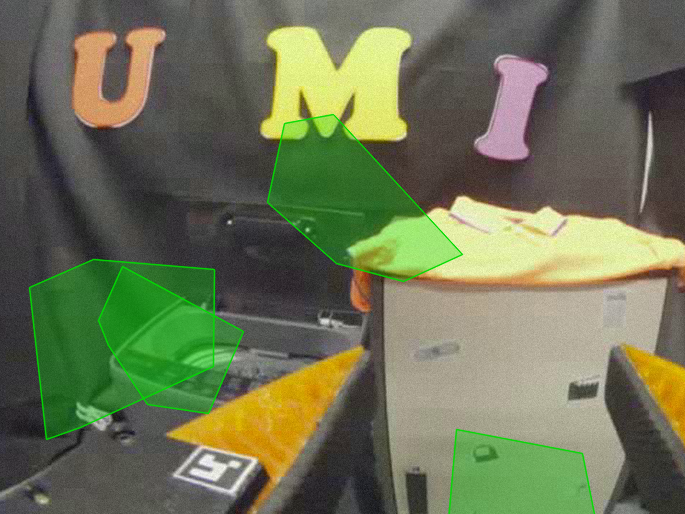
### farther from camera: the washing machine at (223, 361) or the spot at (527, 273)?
The washing machine at (223, 361)

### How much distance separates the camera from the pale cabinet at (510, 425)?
58.3cm

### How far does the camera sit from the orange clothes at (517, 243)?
53.5cm

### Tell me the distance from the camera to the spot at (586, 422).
56.4cm

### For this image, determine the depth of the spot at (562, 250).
49.5cm

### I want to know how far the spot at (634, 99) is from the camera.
90.6cm

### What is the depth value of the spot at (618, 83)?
92.0cm

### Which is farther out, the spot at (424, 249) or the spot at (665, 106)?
The spot at (665, 106)

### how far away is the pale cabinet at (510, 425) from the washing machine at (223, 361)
53.3cm

